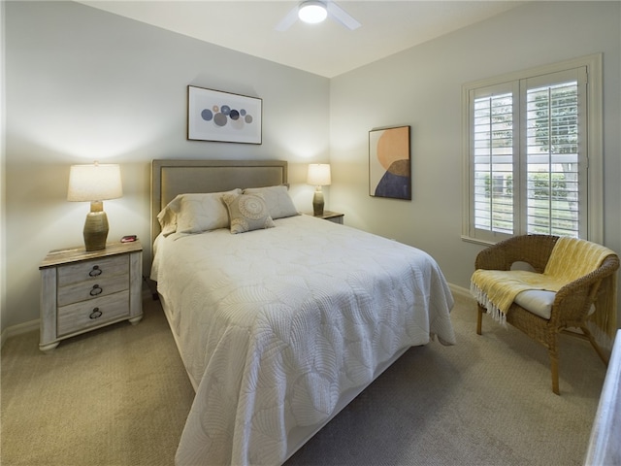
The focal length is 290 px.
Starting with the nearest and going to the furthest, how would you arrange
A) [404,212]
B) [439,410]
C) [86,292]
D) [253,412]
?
[253,412]
[439,410]
[86,292]
[404,212]

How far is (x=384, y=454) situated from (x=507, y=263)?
184cm

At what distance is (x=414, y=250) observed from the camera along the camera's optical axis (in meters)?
2.00

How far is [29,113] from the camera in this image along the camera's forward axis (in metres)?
2.22

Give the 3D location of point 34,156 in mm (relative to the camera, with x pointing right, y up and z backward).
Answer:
(-2179, 601, -2260)

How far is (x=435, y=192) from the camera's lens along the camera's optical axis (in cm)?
316

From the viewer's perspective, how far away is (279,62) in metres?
3.65

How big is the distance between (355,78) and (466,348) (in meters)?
3.49

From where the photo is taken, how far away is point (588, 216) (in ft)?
7.05

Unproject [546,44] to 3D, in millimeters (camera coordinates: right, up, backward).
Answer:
(1891, 1510, -2291)

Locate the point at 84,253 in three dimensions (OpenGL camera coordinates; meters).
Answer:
(-1.77, -0.16, -2.24)

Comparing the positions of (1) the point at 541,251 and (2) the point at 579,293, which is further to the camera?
(1) the point at 541,251

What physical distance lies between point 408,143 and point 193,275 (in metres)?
2.76

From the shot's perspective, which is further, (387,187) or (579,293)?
(387,187)

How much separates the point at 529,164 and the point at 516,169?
0.09 meters

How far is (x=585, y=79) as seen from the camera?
2102 millimetres

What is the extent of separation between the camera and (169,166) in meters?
2.85

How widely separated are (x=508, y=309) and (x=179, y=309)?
6.92 ft

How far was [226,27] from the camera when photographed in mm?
2756

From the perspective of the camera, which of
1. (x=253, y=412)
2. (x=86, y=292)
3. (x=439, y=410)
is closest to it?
(x=253, y=412)

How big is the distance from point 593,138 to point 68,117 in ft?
13.4

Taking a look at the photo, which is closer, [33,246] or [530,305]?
[530,305]

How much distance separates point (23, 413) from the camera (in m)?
1.55
